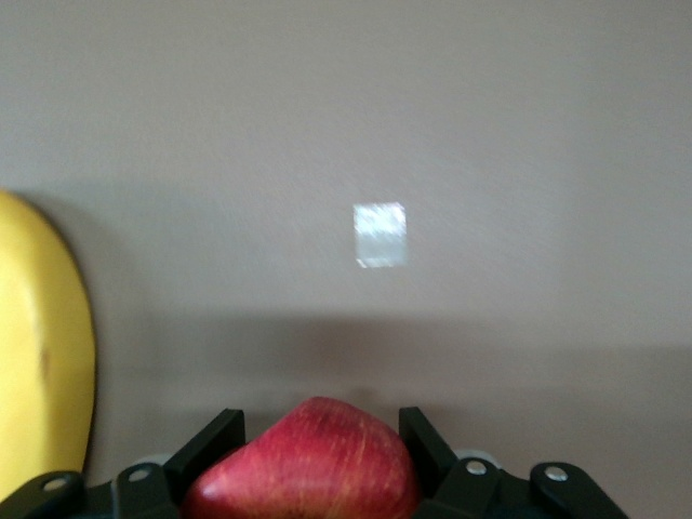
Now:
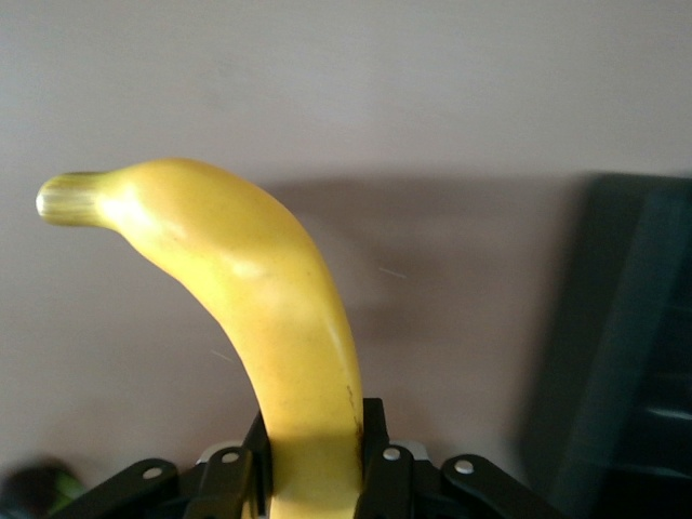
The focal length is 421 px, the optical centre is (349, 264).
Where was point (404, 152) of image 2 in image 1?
[596, 338]
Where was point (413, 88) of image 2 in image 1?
[607, 261]
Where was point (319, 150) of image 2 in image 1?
[487, 329]
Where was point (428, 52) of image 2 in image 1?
[624, 223]
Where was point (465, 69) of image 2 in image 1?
[668, 245]
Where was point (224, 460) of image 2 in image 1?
on the gripper
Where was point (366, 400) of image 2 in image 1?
on the gripper
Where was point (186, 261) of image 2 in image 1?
moved
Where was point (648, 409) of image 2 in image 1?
out of view
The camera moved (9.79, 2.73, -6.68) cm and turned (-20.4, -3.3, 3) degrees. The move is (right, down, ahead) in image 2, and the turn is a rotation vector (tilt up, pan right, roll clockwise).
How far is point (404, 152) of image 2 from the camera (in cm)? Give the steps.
In image 1: (596, 338)
Lens distortion: small
Without the rotation = (596, 338) rotated by (20.4, 3.3, -3) degrees = (631, 172)
Shift in x = 631 − 404 = 227 px
Pixels from centre = 631 − 349 = 282 px
Depth = (focal length × move right − pixels from centre × move ahead) ÷ shift = (421 × 9.79 − 282 × (-6.68)) ÷ 227 = (4121.59 − (-1883.76)) ÷ 227 = 6005.35 ÷ 227 = 26.5 cm
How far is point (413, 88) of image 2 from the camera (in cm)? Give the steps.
In image 1: (607, 261)
Lens distortion: small
Without the rotation = (607, 261) rotated by (20.4, 3.3, -3) degrees = (659, 84)
Shift in x = 659 − 413 = 246 px
Pixels from centre = 659 − 349 = 310 px
Depth = (focal length × move right − pixels from centre × move ahead) ÷ shift = (421 × 9.79 − 310 × (-6.68)) ÷ 246 = (4121.59 − (-2070.8)) ÷ 246 = 6192.39 ÷ 246 = 25.2 cm
